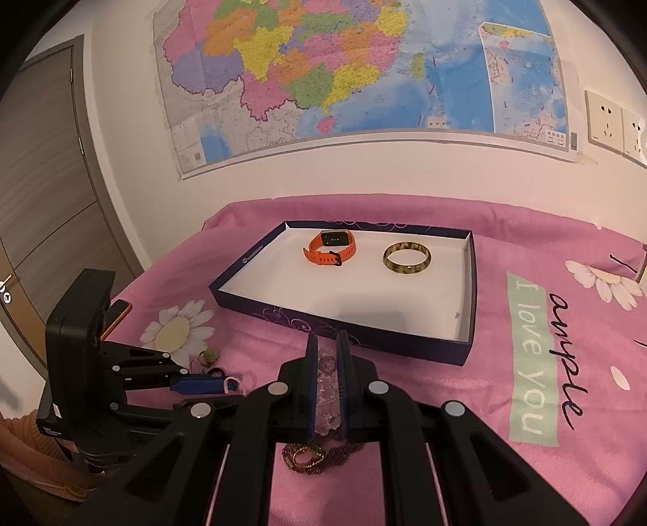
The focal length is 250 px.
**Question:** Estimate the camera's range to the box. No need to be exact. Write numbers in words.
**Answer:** two hundred thirty-one millimetres

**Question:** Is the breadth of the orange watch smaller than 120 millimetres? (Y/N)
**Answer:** Y

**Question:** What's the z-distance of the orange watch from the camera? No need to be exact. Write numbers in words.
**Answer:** three hundred sixty-two millimetres

